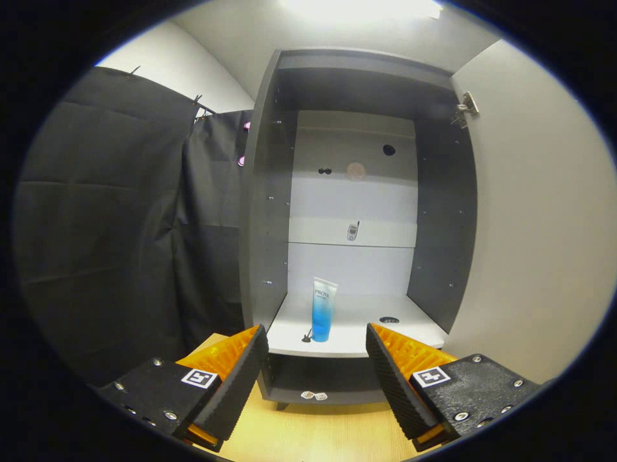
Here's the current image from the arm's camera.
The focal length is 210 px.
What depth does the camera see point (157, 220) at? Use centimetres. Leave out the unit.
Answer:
74.3
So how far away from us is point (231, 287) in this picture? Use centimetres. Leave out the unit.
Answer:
80.0
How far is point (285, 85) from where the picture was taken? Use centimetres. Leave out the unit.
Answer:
33.7
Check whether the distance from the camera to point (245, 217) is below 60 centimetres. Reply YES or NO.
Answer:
YES
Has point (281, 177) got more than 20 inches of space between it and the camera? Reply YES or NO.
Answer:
NO
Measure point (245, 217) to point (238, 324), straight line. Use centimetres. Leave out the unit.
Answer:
74.6
